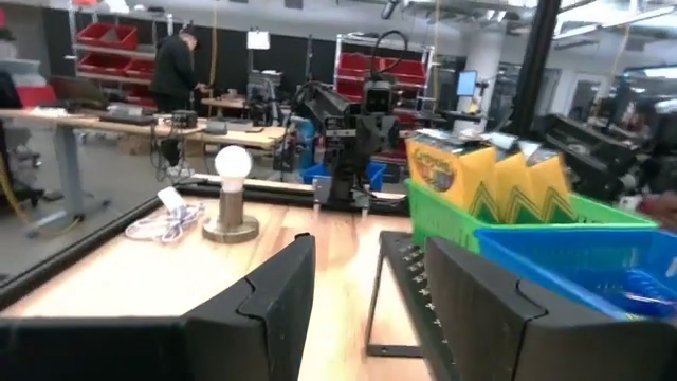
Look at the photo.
**Toward which side of the picture must the green bin near 440,220 be pushed to come into line with the gripper?
A: right
B: left**
B

**Horizontally, does moving the gripper right lead away from the blue bin near 596,265?
A: Yes
B: No**
B

